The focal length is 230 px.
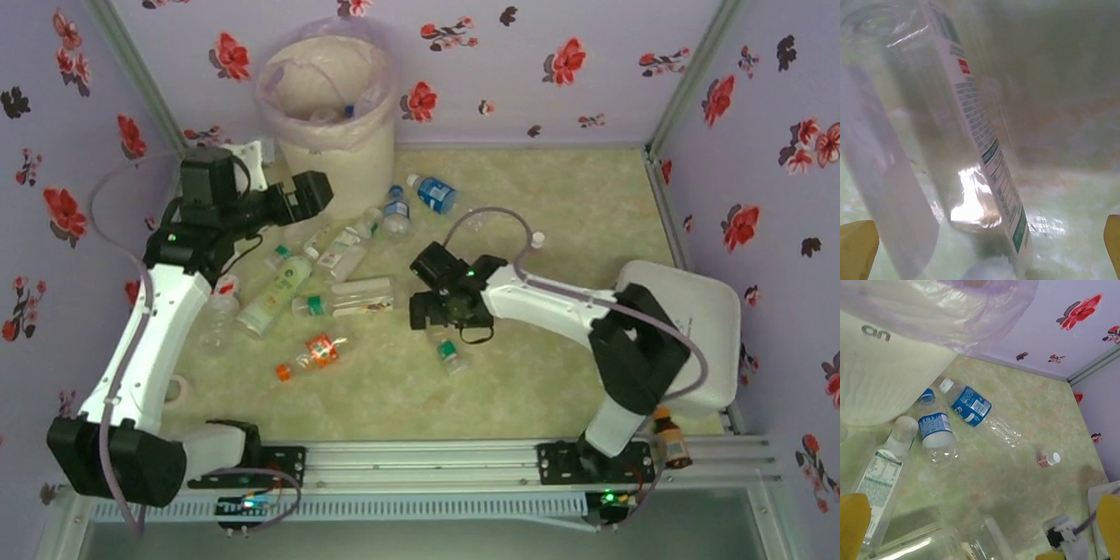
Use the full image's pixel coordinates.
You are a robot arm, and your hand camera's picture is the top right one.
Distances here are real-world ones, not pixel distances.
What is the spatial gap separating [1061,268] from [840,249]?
0.13 m

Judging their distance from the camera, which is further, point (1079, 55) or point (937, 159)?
point (937, 159)

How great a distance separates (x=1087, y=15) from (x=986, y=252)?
15.8cm

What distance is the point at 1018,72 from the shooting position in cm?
13.4

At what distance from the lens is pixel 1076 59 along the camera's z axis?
12.8 centimetres

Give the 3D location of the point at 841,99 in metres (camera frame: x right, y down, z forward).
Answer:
(-0.091, -0.027, 0.150)

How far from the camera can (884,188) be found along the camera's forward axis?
0.15 meters

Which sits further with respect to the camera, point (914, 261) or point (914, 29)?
point (914, 261)

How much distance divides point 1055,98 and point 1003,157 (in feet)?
0.15

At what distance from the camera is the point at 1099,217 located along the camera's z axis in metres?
0.14

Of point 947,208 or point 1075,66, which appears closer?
point 1075,66

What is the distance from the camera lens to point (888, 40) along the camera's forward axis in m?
0.14

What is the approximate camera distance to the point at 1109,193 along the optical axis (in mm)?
135

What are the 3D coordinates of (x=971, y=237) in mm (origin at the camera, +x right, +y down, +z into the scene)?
(-6, 66, 152)

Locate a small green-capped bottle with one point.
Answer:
(973, 146)

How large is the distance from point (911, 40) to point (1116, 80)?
12.4 centimetres

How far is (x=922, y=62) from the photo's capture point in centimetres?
14.1

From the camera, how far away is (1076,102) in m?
0.13
